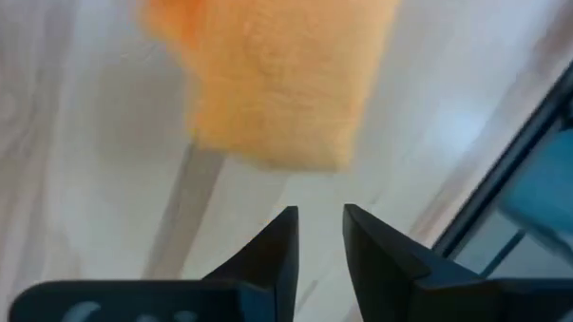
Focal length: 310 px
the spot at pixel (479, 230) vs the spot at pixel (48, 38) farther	spot at pixel (479, 230)
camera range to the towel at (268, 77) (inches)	4.8
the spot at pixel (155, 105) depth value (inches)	4.7
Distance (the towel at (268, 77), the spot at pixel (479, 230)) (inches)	6.3
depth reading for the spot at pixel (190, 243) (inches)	5.8
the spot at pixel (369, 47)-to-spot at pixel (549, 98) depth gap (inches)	1.2
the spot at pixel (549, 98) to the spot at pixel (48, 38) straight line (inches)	8.7
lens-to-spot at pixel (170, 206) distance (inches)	5.4
